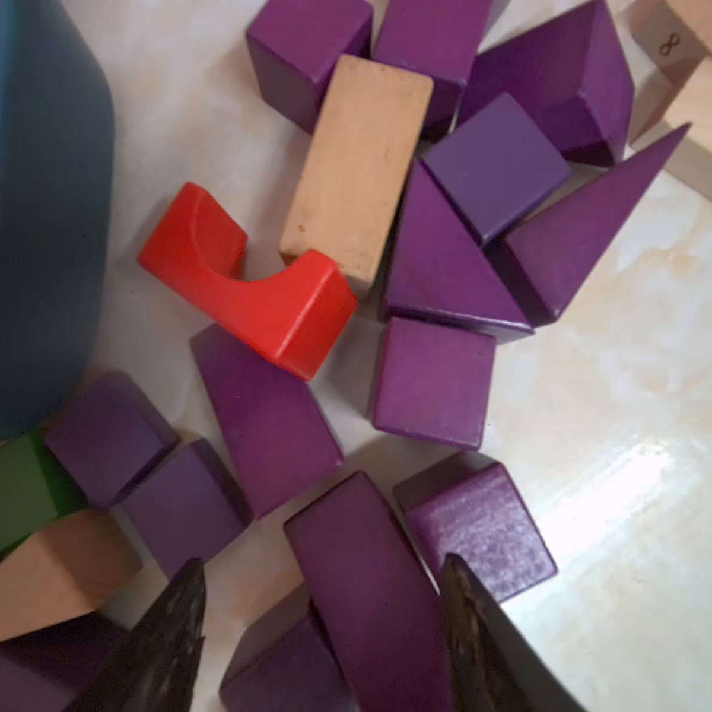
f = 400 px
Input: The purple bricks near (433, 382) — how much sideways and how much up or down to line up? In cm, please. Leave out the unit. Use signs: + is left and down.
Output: (-3.1, -3.2)
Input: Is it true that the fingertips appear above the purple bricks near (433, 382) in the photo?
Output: no
